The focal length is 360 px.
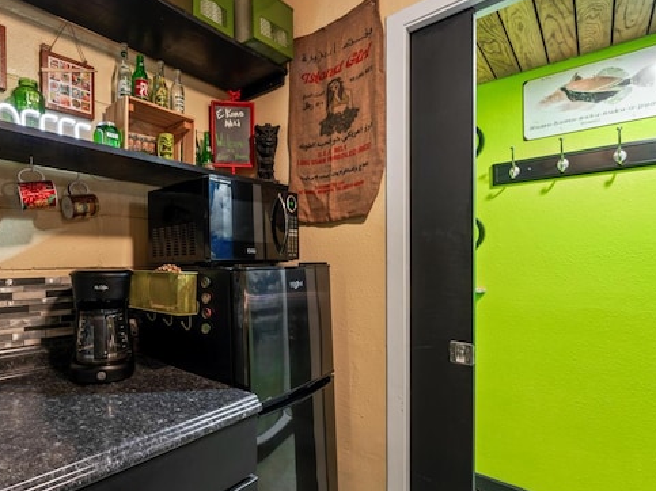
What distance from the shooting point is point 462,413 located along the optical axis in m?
1.18

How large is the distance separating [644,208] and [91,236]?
2.38 meters

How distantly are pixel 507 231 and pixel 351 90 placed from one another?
1303 mm

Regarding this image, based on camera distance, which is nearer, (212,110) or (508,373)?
(212,110)

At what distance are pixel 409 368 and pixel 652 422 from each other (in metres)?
1.28

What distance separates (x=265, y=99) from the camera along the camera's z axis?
1.70 metres

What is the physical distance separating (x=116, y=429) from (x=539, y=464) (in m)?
2.14

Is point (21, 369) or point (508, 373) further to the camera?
point (508, 373)

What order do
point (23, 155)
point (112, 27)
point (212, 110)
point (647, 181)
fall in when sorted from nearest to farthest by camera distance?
point (23, 155) → point (112, 27) → point (212, 110) → point (647, 181)

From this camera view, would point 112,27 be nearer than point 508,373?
Yes

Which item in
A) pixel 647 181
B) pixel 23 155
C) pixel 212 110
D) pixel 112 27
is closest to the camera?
pixel 23 155

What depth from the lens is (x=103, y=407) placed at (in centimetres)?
79

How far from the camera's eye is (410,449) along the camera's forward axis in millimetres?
1278

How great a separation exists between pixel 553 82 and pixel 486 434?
78.3 inches

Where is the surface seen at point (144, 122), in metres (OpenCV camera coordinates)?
(-0.74, -0.49, 1.37)

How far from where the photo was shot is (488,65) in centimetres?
209

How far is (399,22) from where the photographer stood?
4.34ft

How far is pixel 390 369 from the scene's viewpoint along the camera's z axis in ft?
4.29

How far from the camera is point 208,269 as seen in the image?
1067 millimetres

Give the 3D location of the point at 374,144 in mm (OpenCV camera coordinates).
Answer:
(163, -375, 1363)

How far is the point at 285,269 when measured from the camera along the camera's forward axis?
116 cm

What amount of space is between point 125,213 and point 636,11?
225 centimetres

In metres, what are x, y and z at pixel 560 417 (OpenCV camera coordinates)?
(1.17, 0.88, 1.94)
